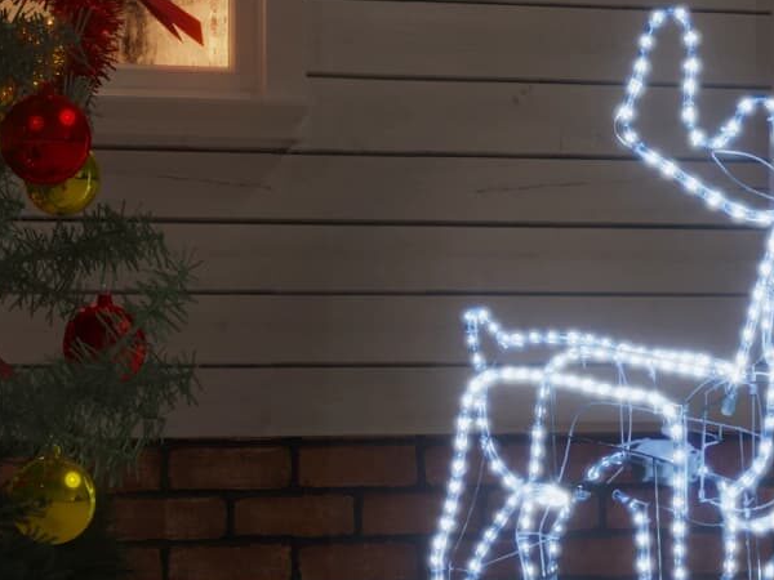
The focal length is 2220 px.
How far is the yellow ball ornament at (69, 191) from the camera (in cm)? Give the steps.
Endpoints: (33, 206), (99, 172)
Actual size ~ 13.6 cm
Size in the image = sqrt((99 - 33)**2 + (206 - 172)**2) = 74 px
Depth = focal length * actual size / size in the image = 2220 * 13.6 / 74 = 408.0 cm
